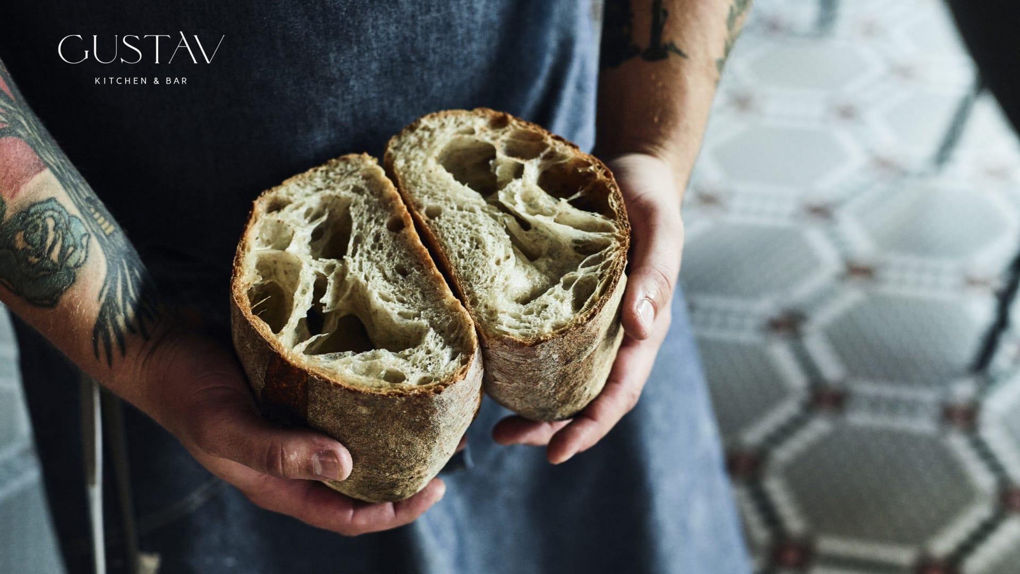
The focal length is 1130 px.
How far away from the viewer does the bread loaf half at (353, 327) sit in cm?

Maybe 65.4 cm.

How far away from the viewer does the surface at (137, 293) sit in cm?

Maybe 65.3 cm.

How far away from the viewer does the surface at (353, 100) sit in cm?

Maybe 69.0 cm.

